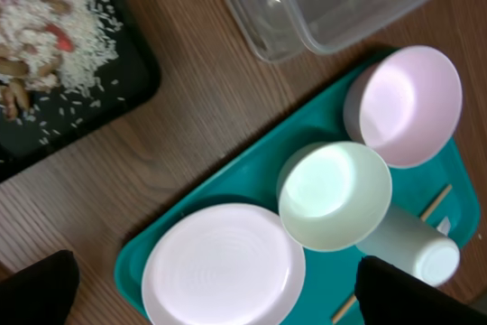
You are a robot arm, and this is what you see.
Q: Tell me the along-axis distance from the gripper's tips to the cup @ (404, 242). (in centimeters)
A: 17.3
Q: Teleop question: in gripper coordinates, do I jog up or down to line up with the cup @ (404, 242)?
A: down
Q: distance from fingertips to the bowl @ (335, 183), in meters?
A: 0.269
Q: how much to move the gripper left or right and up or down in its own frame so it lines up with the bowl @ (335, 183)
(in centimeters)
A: right by 13.1, then down by 9.3
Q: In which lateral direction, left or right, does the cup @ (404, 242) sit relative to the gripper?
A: right
